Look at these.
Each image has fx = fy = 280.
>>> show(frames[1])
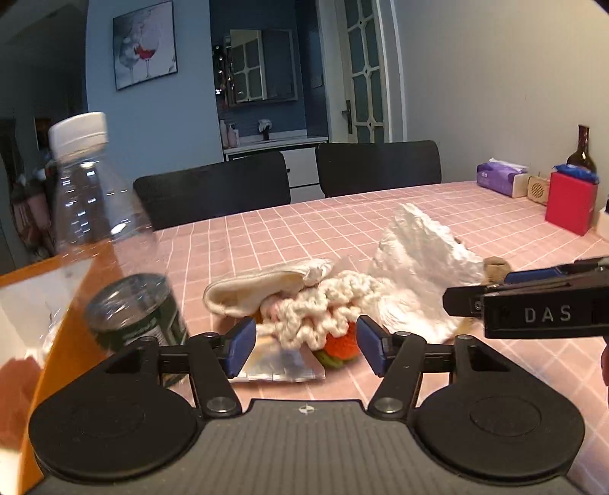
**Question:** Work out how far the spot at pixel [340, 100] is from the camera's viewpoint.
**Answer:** 1860 mm

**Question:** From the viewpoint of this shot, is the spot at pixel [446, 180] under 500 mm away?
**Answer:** No

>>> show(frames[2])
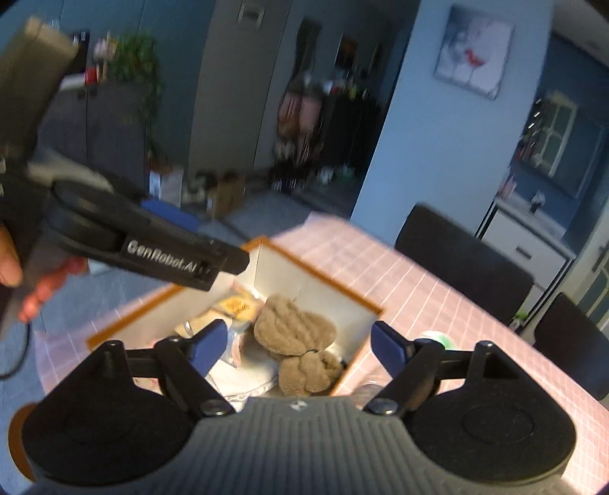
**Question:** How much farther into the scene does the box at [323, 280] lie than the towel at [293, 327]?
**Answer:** 86 mm

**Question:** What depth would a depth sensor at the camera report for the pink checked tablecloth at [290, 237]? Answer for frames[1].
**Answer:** 519 mm

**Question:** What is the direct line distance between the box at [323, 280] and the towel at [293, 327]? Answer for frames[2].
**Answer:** 106 mm

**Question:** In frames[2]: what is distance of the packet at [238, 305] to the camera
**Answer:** 370 mm

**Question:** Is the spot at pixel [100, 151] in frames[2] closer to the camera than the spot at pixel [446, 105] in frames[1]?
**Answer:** No

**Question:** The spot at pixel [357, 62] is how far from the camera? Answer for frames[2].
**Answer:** 2918 mm

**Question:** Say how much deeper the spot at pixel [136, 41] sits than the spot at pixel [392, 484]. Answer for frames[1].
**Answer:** 1180 mm

